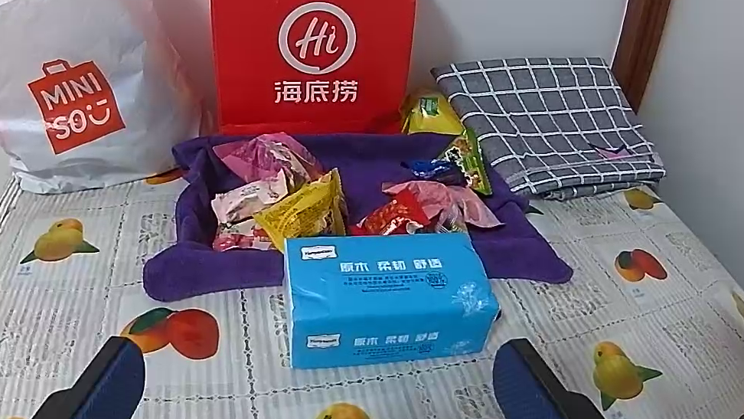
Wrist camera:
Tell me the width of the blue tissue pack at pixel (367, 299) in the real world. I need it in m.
0.097 m
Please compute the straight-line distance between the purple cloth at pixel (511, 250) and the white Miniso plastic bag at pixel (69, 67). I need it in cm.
46.8 cm
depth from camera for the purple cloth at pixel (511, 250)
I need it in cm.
41.1 cm
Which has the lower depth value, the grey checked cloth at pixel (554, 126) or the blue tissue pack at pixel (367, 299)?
the blue tissue pack
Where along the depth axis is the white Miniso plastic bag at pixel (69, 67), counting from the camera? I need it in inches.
16.3 in
